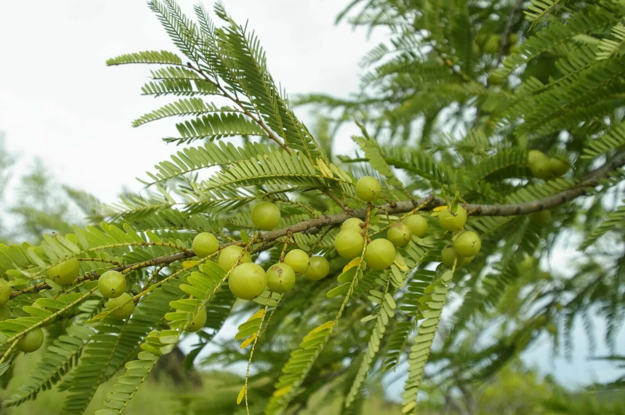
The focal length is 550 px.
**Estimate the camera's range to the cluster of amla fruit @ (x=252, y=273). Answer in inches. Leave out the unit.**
13.1

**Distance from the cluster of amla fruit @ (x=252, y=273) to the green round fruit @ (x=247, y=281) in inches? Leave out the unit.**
0.2

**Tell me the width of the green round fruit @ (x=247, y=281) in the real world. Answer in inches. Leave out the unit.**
0.9

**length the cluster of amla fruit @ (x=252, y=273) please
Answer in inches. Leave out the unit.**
3.5

